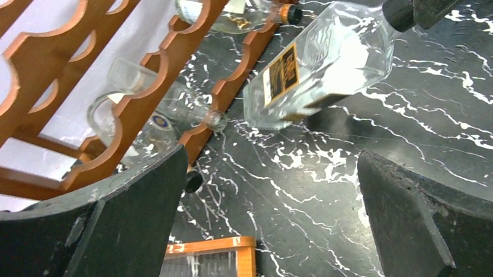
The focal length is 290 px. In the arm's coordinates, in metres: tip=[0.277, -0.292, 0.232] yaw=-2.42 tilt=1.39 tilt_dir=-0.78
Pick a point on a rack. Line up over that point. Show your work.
Rack: at (37, 50)
Going straight down, the gripper lands at: (343, 221)
Offset right in the picture ≈ -0.204 m
Offset up in the picture ≈ 0.114 m
Picture right, in the arm's axes = (cos(yaw), sin(yaw)) = (cos(-2.42), sin(-2.42)) = (-0.751, -0.661)
Picture up, in the arm's axes = (-sin(yaw), cos(yaw)) = (0.661, -0.751)
Move = offset right × picture right + offset up × picture up = -0.204 × (-0.751, -0.661) + 0.114 × (0.661, -0.751) = (0.229, 0.049) m
Target = tip + move = (0.277, -0.292) + (0.229, 0.049) = (0.506, -0.243) m
Distance to move = √(0.229² + 0.049²) = 0.234 m
Lined up before moving (within 0.02 m)? 0.234 ≥ 0.02, so no
